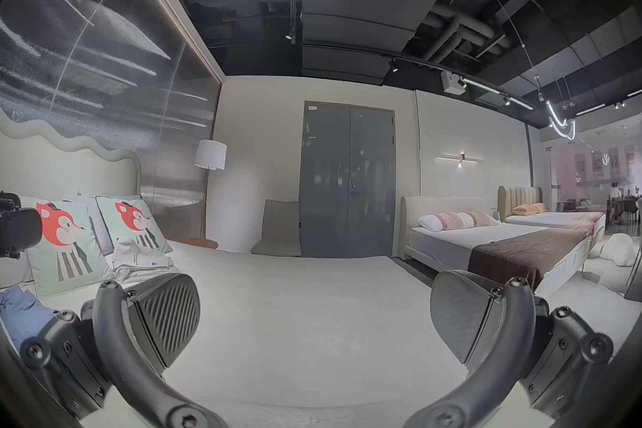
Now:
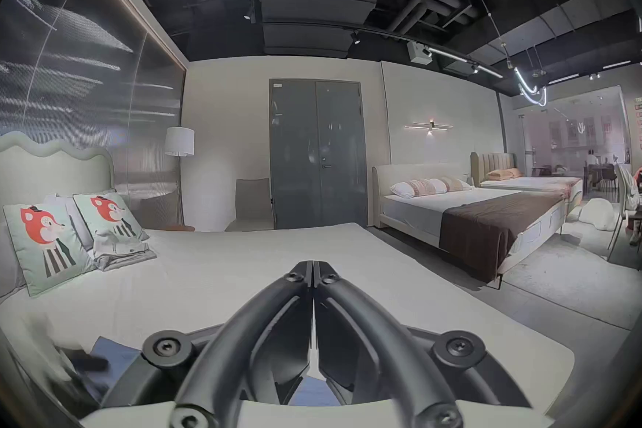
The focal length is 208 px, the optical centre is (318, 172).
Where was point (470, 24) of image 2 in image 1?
[503, 55]
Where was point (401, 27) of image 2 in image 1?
[436, 56]
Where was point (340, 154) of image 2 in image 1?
[370, 182]
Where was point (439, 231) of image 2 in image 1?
[466, 268]
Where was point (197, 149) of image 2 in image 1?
[228, 164]
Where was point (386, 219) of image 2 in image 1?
[411, 251]
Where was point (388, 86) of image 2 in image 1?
[421, 115]
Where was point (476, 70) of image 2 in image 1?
[507, 102]
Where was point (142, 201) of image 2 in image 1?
[165, 208]
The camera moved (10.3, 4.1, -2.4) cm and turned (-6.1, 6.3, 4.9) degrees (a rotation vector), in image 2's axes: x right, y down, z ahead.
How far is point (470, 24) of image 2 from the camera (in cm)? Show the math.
Same point in image 1: (503, 55)
Lens distortion: too large to triangulate
Depth ≈ 250.0 cm
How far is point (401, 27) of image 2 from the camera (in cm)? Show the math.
Same point in image 1: (436, 56)
Lens distortion: too large to triangulate
Depth ≈ 299.1 cm
